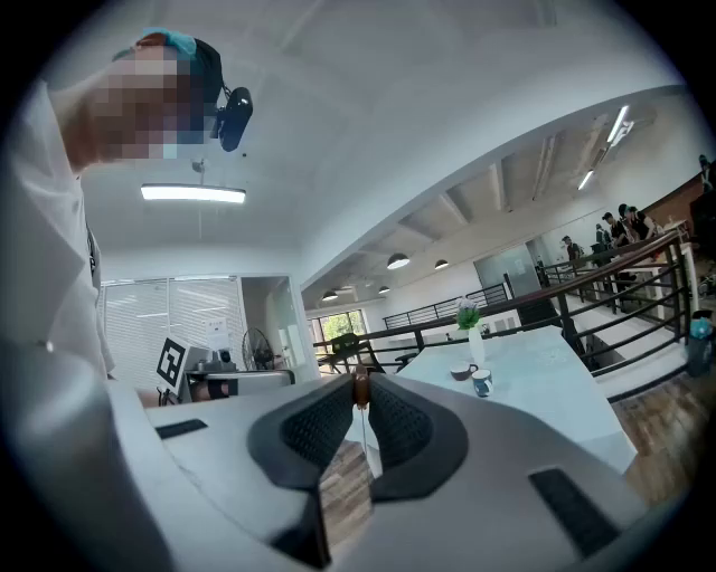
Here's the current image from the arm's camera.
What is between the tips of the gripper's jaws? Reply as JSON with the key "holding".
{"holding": "a thin object with a brown end"}

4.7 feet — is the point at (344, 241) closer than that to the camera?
no

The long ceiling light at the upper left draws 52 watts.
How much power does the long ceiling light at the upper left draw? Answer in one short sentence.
It draws 52 watts.

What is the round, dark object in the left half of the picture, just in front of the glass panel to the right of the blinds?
An electric fan

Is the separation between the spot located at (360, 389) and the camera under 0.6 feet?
yes

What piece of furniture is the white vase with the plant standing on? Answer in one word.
Table

